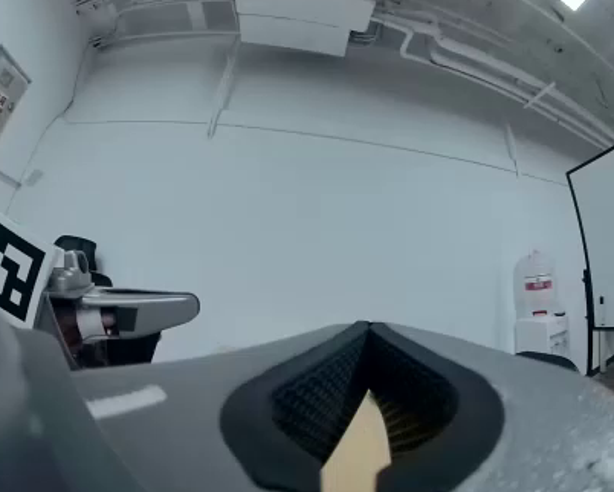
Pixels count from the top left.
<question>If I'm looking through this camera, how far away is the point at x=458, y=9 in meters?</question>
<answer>1.08</answer>
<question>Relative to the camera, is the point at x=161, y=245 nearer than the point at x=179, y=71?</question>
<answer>Yes.</answer>
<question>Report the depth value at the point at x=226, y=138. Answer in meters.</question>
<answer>1.43</answer>
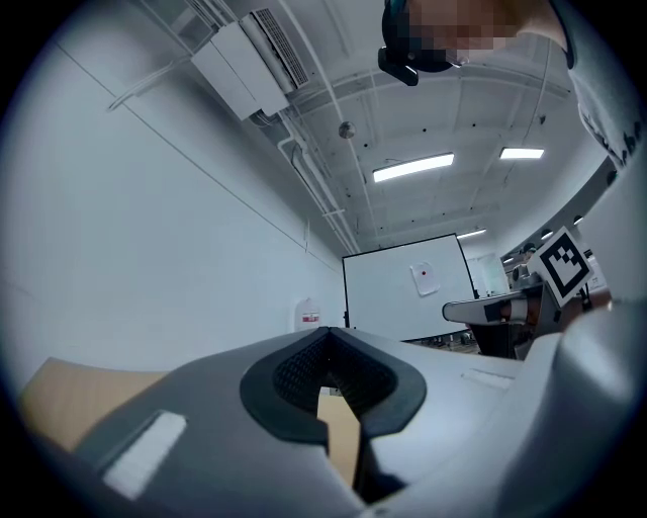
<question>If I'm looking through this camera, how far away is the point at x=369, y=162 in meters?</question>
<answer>2.34</answer>
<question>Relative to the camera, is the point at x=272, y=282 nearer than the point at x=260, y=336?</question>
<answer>No.</answer>
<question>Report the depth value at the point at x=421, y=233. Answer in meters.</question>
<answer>4.34</answer>
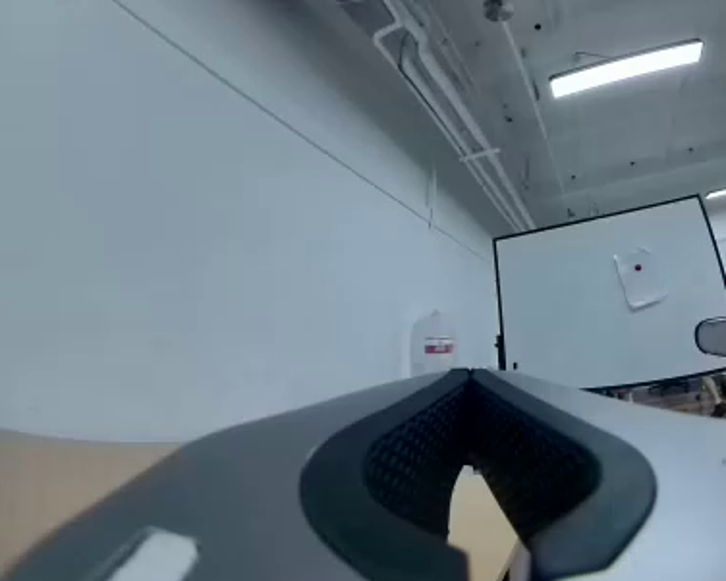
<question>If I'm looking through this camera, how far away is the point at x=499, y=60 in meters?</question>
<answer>1.78</answer>
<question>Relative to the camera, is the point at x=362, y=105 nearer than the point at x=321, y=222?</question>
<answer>No.</answer>
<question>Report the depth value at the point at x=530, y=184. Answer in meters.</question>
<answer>3.57</answer>
